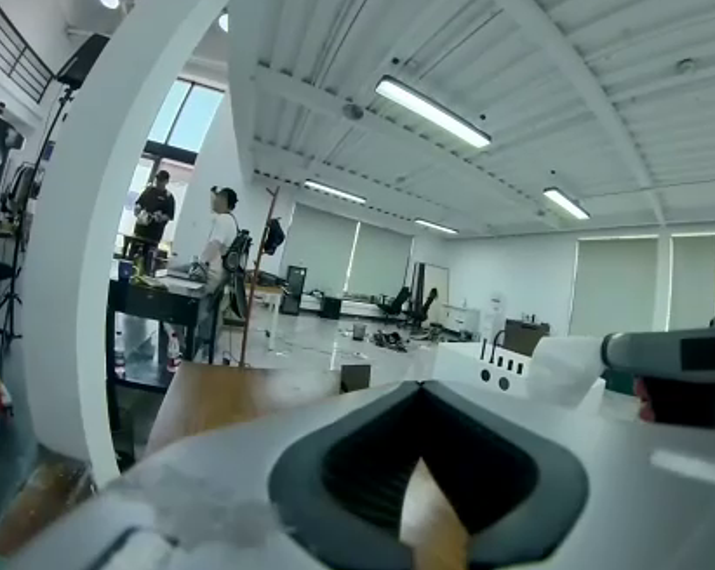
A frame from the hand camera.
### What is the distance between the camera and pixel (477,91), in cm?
174.1 cm or so.

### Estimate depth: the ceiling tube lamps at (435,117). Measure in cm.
182.7 cm.

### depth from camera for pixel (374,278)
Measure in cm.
Pixel (374,278) sits about 573.0 cm away.

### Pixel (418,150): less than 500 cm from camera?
yes

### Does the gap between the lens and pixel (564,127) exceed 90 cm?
yes

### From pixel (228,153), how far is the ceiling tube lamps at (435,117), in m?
Estimated: 5.072 m.

